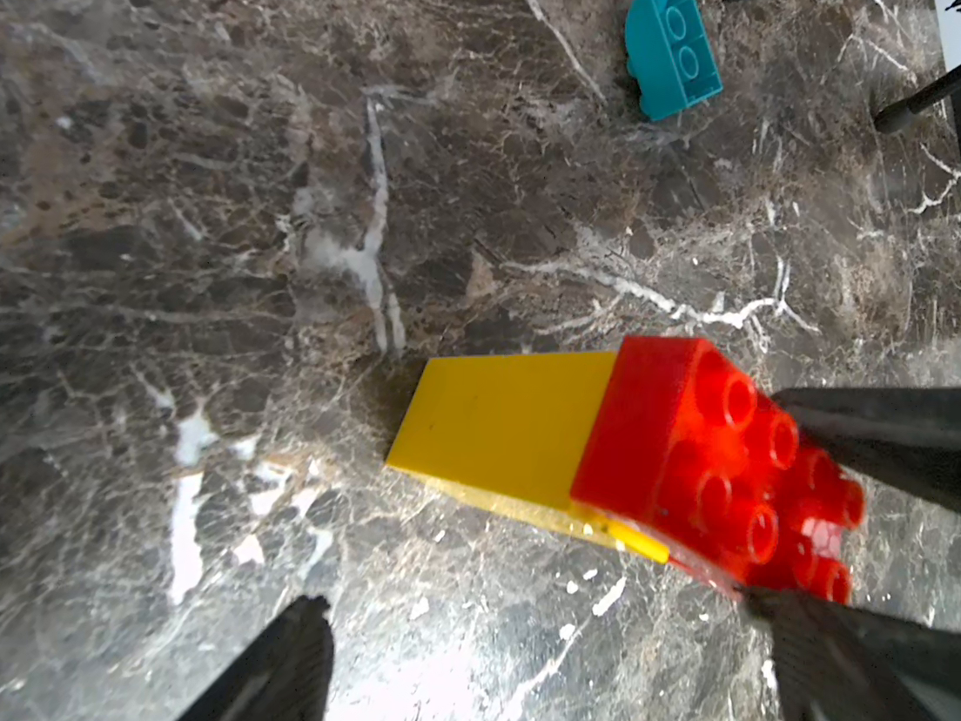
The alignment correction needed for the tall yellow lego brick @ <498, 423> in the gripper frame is 1 cm left and 0 cm up.
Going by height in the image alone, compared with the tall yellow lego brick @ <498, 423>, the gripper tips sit lower.
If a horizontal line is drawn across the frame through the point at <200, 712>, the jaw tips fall above it.
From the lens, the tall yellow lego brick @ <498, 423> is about 14 cm away.
